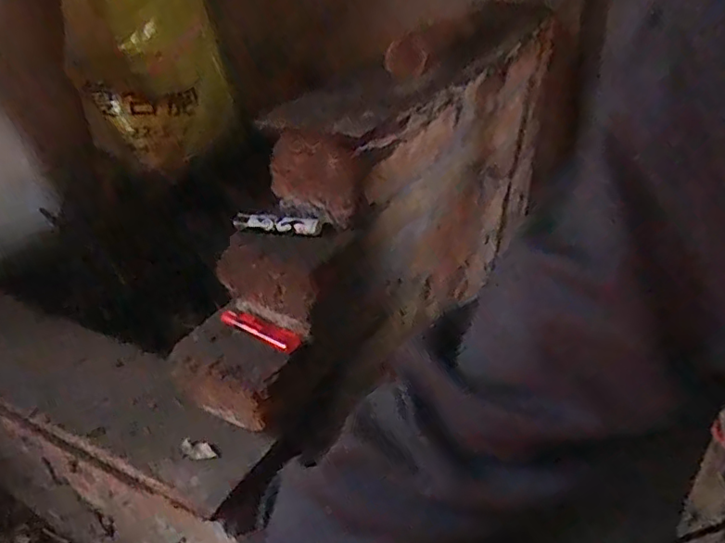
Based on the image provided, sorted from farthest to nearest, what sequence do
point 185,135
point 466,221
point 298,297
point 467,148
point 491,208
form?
point 185,135
point 491,208
point 466,221
point 467,148
point 298,297

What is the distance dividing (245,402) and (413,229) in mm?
283

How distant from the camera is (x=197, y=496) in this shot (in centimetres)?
47.8

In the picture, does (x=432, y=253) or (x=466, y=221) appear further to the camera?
(x=466, y=221)

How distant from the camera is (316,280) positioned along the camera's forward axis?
0.514m

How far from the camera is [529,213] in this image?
43.08 inches

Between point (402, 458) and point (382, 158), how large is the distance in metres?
0.296

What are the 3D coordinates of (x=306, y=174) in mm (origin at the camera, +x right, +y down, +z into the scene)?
(-53, -89, 541)

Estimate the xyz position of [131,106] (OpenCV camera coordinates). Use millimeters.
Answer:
(-434, -311, 1069)

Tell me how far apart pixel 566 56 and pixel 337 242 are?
664 millimetres

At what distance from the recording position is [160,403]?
57.9cm

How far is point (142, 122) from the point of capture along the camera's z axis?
104.0 cm

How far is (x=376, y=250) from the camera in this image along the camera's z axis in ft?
1.947

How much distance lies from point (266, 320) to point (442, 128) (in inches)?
11.59

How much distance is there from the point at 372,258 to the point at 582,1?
0.655 metres

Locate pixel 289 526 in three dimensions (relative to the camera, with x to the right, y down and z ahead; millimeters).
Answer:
(-50, 175, 394)

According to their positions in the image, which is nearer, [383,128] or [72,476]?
[383,128]

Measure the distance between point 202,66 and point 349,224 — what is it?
699mm

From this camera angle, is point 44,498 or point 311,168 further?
point 44,498

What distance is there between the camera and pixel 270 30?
103.6 centimetres

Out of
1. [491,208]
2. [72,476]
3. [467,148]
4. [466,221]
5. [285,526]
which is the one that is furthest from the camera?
[491,208]

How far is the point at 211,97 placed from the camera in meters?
1.129

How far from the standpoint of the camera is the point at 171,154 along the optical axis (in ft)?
3.634
